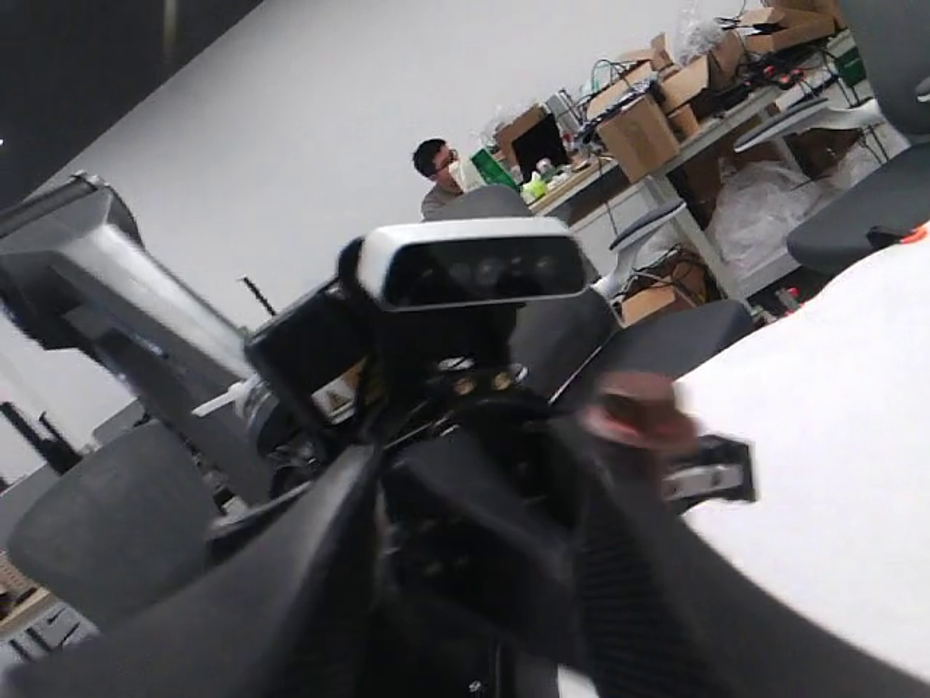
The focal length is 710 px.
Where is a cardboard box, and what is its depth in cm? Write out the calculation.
Position in the image: (637, 137)
Endpoints: (622, 110), (659, 166)
Size in the image = √((659 − 622)² + (166 − 110)²) = 67 px
True size ≈ 21.7 cm
Depth = focal length × true size / size in the image = 710 × 21.7 / 67 = 230.0 cm
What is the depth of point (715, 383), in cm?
65.7
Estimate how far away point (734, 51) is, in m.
2.349
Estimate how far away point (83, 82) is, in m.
3.682
